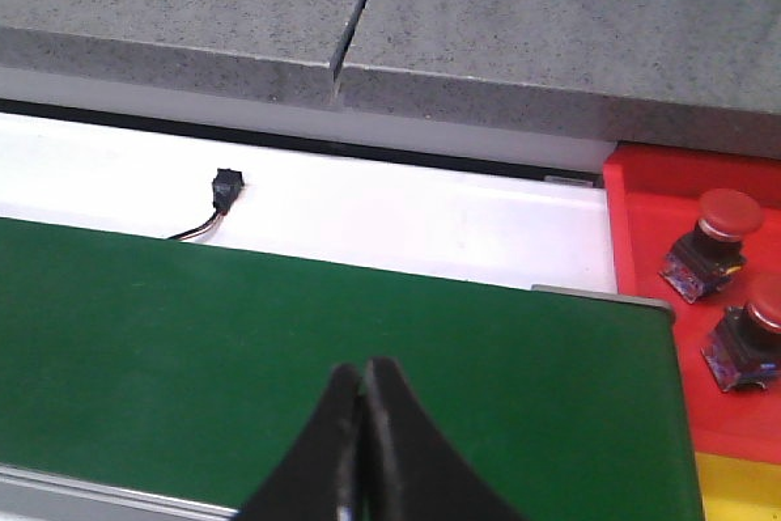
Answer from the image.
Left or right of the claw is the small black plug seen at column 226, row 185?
left
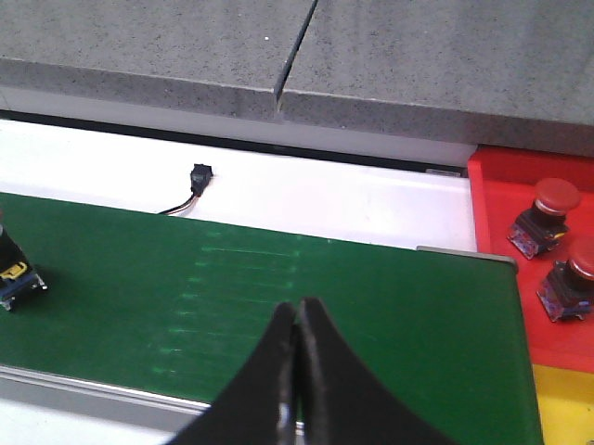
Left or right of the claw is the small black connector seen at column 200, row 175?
left
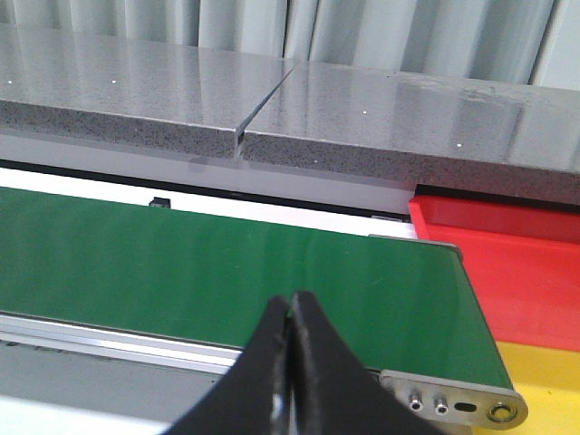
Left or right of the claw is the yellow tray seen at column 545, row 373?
right
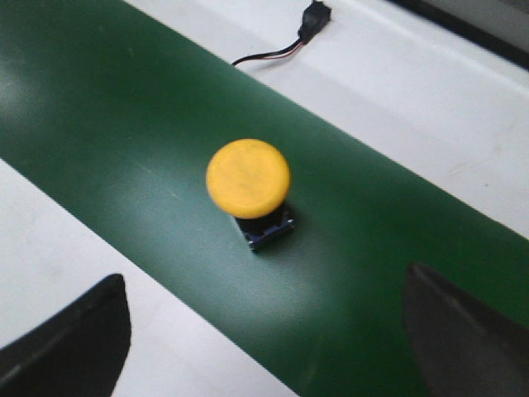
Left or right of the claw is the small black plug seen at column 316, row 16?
right
